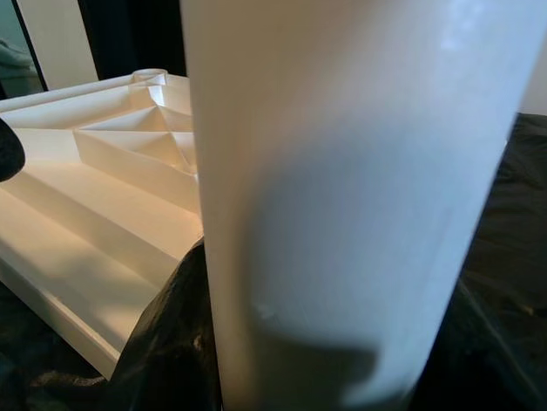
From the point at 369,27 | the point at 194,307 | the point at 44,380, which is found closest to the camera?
the point at 369,27

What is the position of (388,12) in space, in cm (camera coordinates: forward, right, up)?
(4.0, 1.3, 2.2)

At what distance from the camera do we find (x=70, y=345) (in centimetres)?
16.8

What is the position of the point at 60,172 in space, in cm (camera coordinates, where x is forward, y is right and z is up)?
(29.1, -17.7, 2.8)

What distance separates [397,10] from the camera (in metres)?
0.040

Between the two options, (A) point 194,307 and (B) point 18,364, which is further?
(B) point 18,364

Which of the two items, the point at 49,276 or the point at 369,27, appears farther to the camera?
the point at 49,276

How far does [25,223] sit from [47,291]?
0.290ft

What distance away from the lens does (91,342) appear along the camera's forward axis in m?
0.151

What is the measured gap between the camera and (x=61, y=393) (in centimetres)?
14.8

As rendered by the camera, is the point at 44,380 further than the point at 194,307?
Yes

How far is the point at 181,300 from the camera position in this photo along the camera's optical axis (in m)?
0.062

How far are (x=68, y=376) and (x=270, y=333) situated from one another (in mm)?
144

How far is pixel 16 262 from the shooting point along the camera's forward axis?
0.657 ft

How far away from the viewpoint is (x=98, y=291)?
0.185 meters

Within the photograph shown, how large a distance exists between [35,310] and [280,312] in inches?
7.34

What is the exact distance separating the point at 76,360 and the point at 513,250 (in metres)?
0.261

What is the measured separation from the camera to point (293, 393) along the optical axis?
0.192 ft

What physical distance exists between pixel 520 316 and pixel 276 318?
0.184 metres

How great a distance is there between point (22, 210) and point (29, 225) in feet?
0.077

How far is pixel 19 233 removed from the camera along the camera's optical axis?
0.745 feet

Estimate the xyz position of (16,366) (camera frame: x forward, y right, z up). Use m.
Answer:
(0.157, -0.114, -0.072)

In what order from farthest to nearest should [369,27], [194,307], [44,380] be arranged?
[44,380], [194,307], [369,27]
